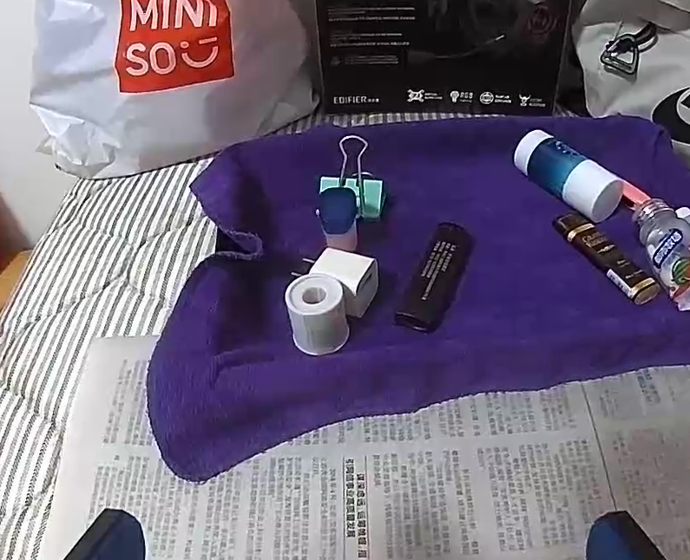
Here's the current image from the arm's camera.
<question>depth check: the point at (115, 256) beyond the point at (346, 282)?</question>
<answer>Yep.</answer>
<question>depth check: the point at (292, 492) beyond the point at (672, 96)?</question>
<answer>Nope.</answer>
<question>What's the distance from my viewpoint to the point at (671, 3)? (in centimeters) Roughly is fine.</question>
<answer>33</answer>
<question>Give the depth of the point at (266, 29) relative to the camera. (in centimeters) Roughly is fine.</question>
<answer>37</answer>
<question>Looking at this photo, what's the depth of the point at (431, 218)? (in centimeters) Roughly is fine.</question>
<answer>35</answer>
